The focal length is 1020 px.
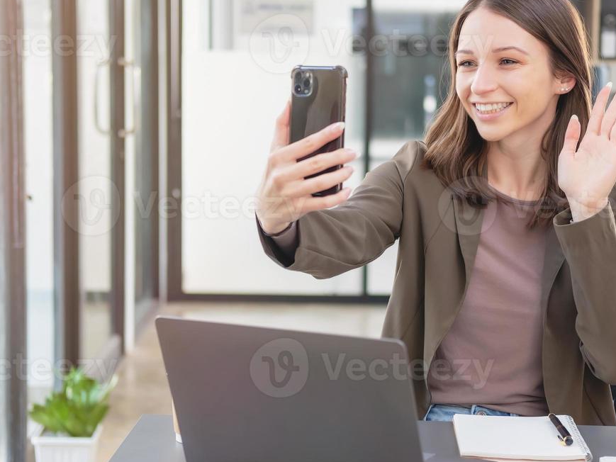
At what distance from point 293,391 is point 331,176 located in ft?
1.23

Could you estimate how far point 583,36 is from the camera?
5.84 feet

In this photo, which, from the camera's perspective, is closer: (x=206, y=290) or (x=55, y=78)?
(x=55, y=78)

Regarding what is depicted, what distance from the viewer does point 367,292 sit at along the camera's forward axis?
5995mm

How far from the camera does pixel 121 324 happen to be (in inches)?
186

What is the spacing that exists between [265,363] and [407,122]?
194 inches

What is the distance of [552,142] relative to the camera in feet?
5.90

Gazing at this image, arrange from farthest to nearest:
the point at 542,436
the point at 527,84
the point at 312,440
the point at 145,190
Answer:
the point at 145,190 → the point at 527,84 → the point at 542,436 → the point at 312,440

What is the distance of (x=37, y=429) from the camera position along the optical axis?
3208mm

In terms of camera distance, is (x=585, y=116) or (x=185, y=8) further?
(x=185, y=8)

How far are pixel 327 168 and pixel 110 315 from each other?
340 centimetres

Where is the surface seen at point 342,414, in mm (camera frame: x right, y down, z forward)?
(35, 186, 1036)

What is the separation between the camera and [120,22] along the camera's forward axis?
173 inches

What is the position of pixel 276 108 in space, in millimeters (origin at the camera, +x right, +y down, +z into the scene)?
(-178, -703, 5846)

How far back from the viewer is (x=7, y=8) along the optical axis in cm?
271

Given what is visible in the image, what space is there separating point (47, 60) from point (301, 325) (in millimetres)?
2498

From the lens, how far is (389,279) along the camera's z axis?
19.6 feet

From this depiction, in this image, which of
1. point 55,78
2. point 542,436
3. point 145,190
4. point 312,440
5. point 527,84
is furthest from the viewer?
point 145,190

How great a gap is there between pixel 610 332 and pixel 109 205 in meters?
3.03

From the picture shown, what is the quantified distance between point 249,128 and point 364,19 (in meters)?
0.90

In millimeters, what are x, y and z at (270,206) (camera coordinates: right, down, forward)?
(-51, -34, 1402)

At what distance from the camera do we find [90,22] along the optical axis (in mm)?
3847

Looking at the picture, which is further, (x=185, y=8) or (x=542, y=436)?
(x=185, y=8)
